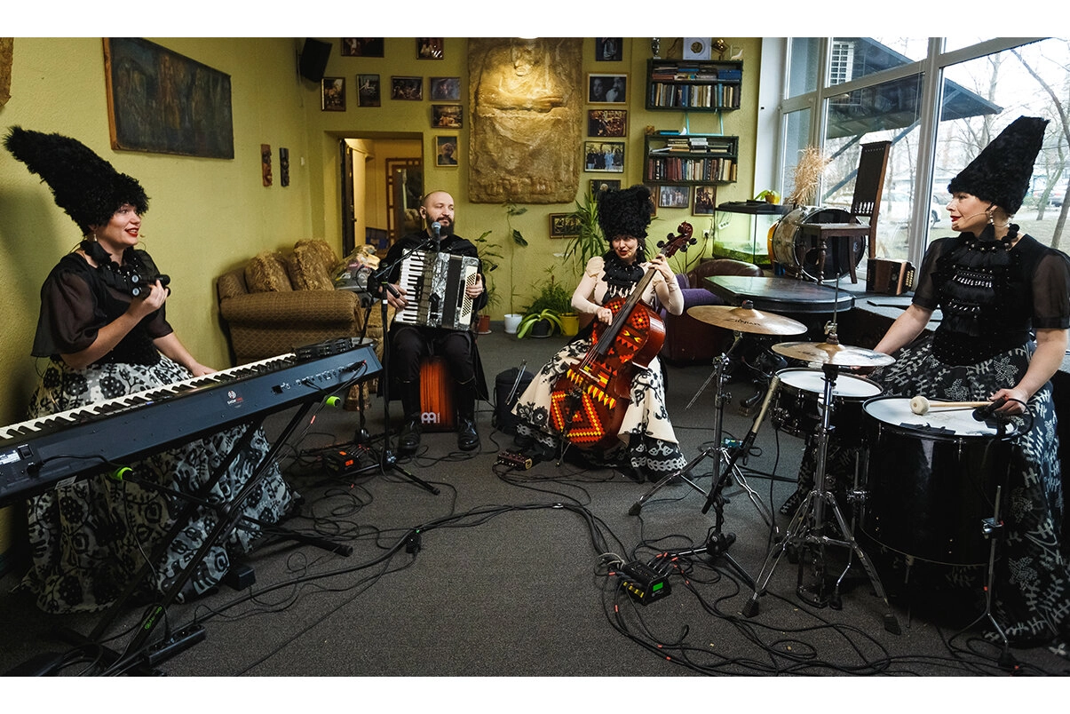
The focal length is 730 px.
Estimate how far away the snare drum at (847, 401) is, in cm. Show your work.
Edge pixels: (780, 381), (882, 394)
True size across the view: about 34.6 cm
Apparent size = sqrt((882 - 780)^2 + (394 - 381)^2) = 103 px
Depth = focal length * true size / apparent size = 730 * 34.6 / 103 = 245.2 cm
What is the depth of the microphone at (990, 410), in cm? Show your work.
Edge pixels: (972, 416), (1006, 400)
True size across the view: about 10.5 cm
Apparent size = sqrt((1006 - 972)^2 + (416 - 400)^2) = 38 px
Depth = focal length * true size / apparent size = 730 * 10.5 / 38 = 201.7 cm
